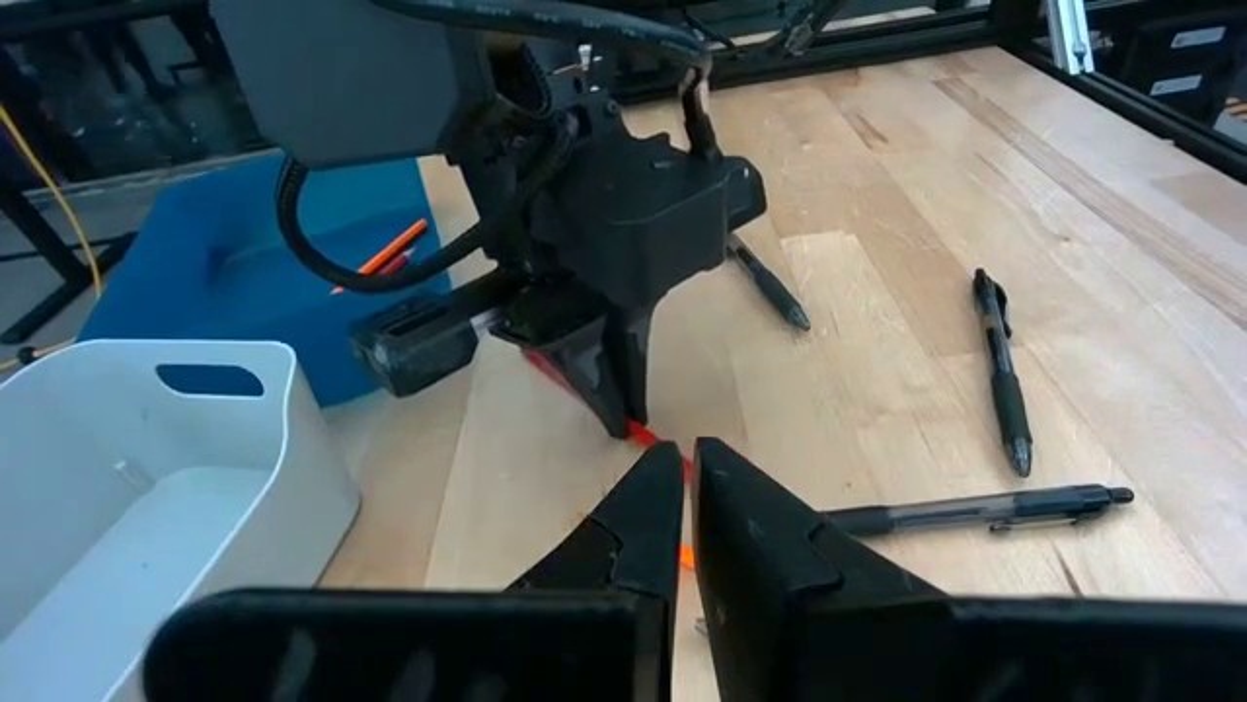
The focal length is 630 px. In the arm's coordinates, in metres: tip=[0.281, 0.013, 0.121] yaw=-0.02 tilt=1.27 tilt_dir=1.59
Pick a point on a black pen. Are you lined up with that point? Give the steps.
Black pen: pixel (988, 293)
Where the gripper would land, going straight down: below the image
Gap right in the image: about 0.161 m
Gap up in the image: about 0.204 m
Image right, in the arm's axes = (cos(yaw), sin(yaw)) = (cos(-0.02), sin(-0.02)) = (1.000, -0.020)
Image up, in the arm's axes = (-sin(yaw), cos(yaw)) = (0.020, 1.000)
Move = gap right * image right + gap up * image up = 0.161 * (1.000, -0.020) + 0.204 * (0.020, 1.000) = (0.165, 0.201) m
Target = tip + move = (0.281, 0.013) + (0.165, 0.201) = (0.446, 0.214) m
Distance to move = sqrt(0.165^2 + 0.201^2) = 0.260 m
Lined up (within 0.02 m)? 0.260 >= 0.02, so no
